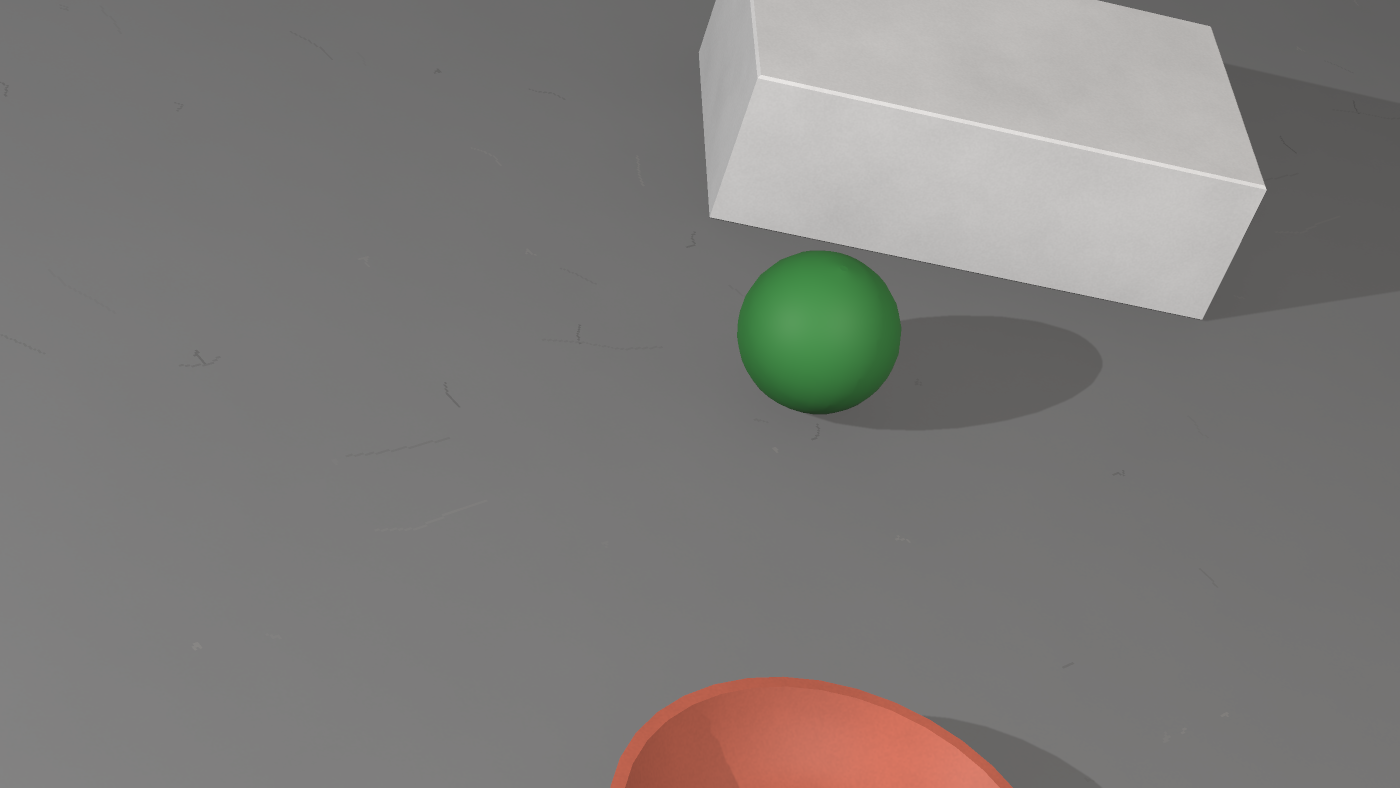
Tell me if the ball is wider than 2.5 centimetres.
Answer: yep
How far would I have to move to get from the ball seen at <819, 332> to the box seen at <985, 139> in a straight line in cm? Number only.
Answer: 10.4
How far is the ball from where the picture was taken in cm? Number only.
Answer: 69.0
